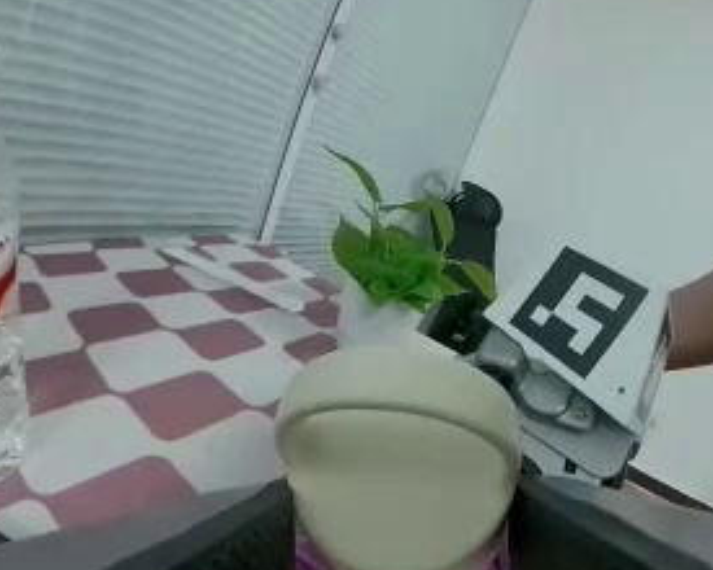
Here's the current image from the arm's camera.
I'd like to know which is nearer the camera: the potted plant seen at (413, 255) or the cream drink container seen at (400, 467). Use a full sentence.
Of the two, the potted plant seen at (413, 255) and the cream drink container seen at (400, 467), the one nearest the camera is the cream drink container.
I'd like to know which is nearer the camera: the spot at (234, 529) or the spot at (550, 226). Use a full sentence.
Of the two, the spot at (234, 529) and the spot at (550, 226), the one nearest the camera is the spot at (234, 529).
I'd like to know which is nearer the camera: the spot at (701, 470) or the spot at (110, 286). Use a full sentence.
Of the two, the spot at (701, 470) and the spot at (110, 286), the one nearest the camera is the spot at (110, 286).
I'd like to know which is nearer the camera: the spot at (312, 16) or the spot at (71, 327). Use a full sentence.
Of the two, the spot at (312, 16) and the spot at (71, 327), the one nearest the camera is the spot at (71, 327).
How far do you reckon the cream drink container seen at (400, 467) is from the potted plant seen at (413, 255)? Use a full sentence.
Measured in 3D, the distance from the cream drink container seen at (400, 467) to the potted plant seen at (413, 255) is 33.9 centimetres.
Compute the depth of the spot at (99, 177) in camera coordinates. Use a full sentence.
The estimated depth of the spot at (99, 177) from the camera is 50.6 centimetres.
